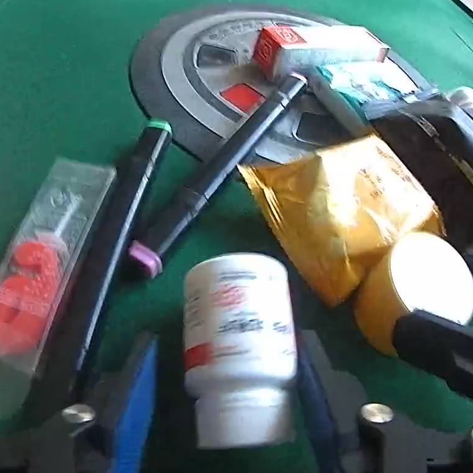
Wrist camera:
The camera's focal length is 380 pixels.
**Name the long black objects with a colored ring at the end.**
marker pens

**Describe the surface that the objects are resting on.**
a green tabletop

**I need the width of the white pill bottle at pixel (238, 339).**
3.3 cm.

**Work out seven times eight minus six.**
50

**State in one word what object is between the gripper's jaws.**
bottle

